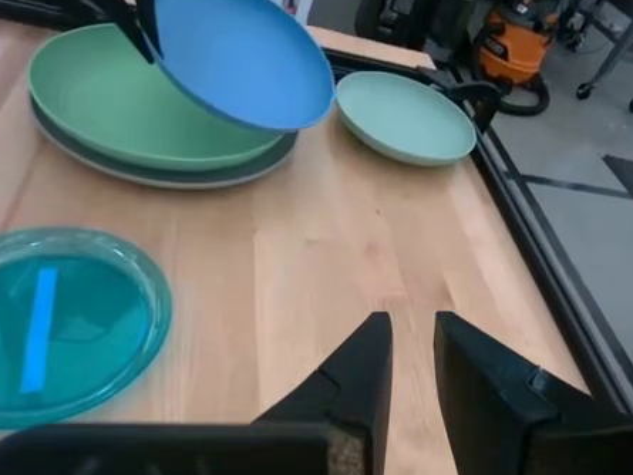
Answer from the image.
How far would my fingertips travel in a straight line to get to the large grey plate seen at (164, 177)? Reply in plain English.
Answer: Around 36.2 cm, I'd say.
